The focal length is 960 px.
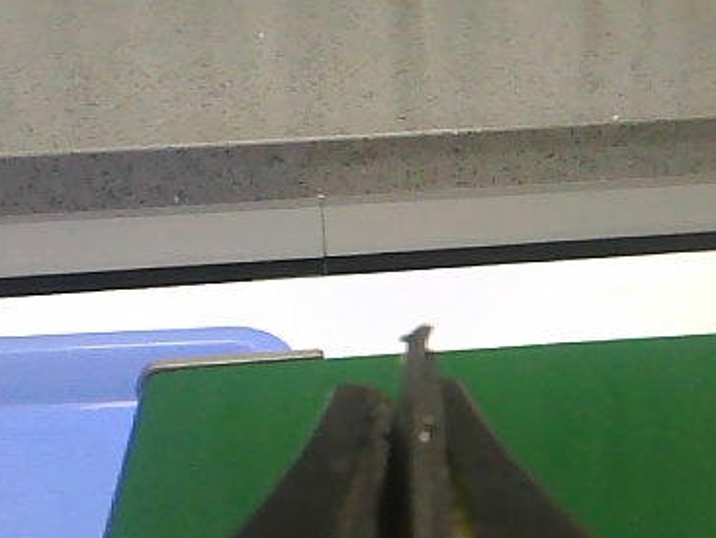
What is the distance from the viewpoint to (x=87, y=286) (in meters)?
0.60

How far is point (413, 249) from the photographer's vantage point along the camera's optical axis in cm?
59.6

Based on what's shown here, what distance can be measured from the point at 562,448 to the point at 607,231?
10.03 inches

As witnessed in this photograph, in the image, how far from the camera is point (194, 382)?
0.41 m

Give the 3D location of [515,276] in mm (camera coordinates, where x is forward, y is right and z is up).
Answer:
(591, 98, -5)

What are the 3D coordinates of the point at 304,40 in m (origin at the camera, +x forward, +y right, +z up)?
(0.700, -0.040, 0.168)

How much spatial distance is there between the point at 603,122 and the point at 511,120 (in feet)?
0.17

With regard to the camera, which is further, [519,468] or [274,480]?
[274,480]

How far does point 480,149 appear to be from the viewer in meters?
0.56

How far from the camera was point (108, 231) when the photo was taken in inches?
22.89

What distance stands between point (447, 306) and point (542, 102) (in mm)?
138

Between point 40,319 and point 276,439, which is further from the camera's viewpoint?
point 40,319

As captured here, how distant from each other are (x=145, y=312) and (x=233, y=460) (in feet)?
0.74

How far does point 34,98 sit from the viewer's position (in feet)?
2.03

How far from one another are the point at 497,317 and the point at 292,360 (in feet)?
0.57

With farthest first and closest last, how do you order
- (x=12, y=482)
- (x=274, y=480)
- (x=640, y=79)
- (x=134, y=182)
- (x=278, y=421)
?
(x=640, y=79) > (x=134, y=182) > (x=12, y=482) > (x=278, y=421) > (x=274, y=480)

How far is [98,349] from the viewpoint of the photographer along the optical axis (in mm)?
492

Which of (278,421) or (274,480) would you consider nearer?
(274,480)

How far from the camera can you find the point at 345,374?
41.3 cm

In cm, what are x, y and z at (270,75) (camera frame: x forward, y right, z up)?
(64.1, -5.8, 13.0)

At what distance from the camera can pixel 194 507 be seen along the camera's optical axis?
1.160 ft

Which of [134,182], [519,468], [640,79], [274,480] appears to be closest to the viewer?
[519,468]

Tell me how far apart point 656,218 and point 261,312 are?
0.816 ft
